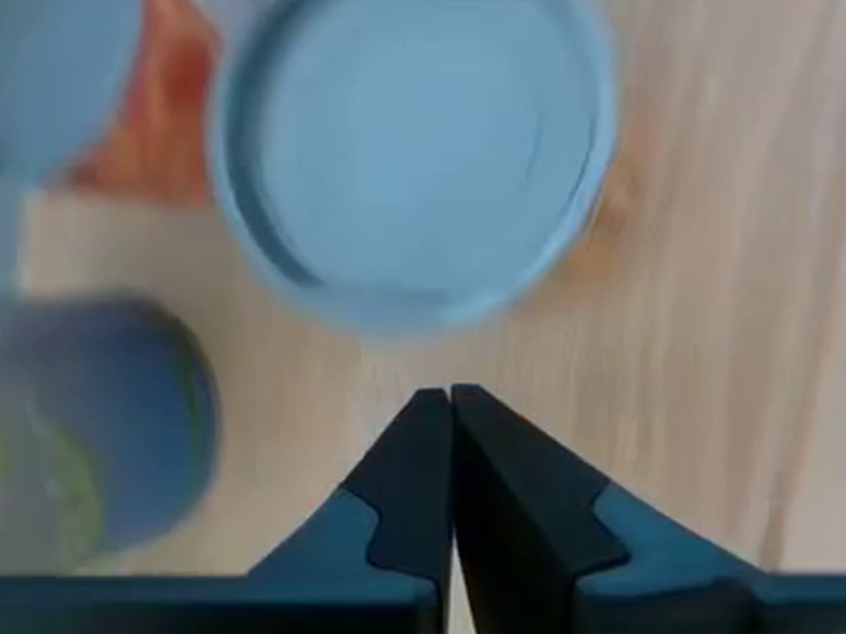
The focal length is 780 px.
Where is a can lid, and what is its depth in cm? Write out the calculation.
Location: (415, 124)
Edge pixels: (213, 122), (615, 122)
Size in the image = 615 − 213 = 402 px
Real size ≈ 5.9 cm
Depth = focal length × real size ÷ size in the image = 780 × 5.9 ÷ 402 = 11.4 cm
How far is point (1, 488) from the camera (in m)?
0.132
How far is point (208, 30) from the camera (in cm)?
15.1
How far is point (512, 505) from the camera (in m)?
0.073
